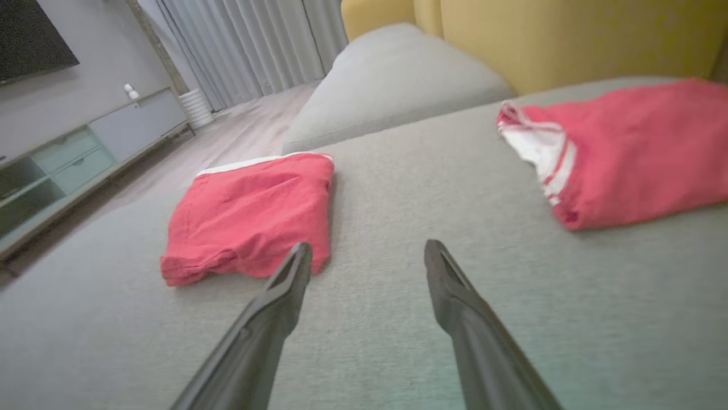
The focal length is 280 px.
Of pixel 603,305 and the low cabinet at 85,154, the camera is farther from the low cabinet at 85,154.
Straight-line distance, pixel 603,305 to the low cabinet at 85,154: 272 cm.
distance from pixel 667,183 to pixel 125,131 is roughly 300 cm
The actual distance between pixel 379,79 and pixel 145,179 is close to 224 cm.
Pixel 125,131 lies at roughly 217 cm from the camera.
From the viewpoint of this photo, pixel 189,147 is 259 cm away.
